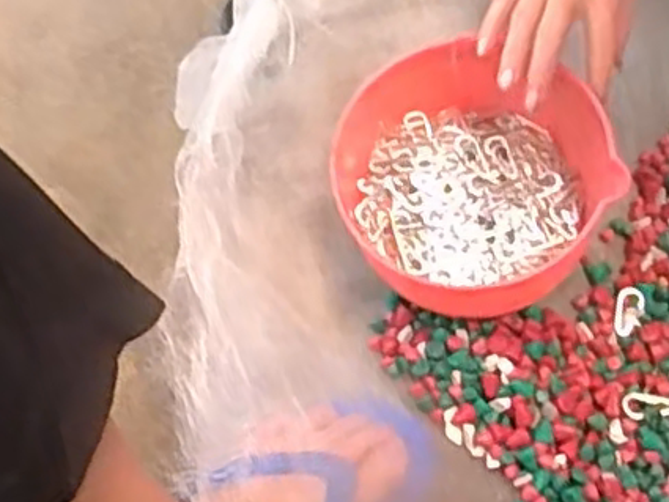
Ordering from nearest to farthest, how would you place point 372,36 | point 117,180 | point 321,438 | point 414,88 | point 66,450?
point 66,450
point 321,438
point 414,88
point 372,36
point 117,180

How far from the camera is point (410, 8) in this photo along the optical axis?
79.7 cm

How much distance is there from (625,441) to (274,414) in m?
0.23

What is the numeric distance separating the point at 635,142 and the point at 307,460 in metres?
0.35

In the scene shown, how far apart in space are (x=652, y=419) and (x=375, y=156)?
271 millimetres

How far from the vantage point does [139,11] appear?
100.8 centimetres

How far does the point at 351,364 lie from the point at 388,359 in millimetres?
30

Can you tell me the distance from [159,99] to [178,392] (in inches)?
17.87

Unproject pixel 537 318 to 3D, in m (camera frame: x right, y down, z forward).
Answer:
(0.145, 0.048, 0.650)

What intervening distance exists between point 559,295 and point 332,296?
16.6cm

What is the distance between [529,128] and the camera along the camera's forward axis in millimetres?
695

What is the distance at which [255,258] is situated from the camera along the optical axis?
0.69 metres

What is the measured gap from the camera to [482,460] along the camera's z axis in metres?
0.61

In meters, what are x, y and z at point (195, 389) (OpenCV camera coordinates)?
(-0.083, 0.084, 0.568)

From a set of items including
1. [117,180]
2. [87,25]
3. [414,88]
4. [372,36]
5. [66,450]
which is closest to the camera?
[66,450]

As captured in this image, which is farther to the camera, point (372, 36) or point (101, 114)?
point (101, 114)

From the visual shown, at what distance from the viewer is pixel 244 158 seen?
754 mm

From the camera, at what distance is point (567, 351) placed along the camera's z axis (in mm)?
639

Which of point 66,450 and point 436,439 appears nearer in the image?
point 66,450

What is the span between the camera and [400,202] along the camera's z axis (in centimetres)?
67.0

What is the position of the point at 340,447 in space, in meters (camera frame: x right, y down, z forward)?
(0.004, 0.128, 0.599)

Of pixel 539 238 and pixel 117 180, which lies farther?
pixel 117 180

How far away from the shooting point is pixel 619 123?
28.20 inches
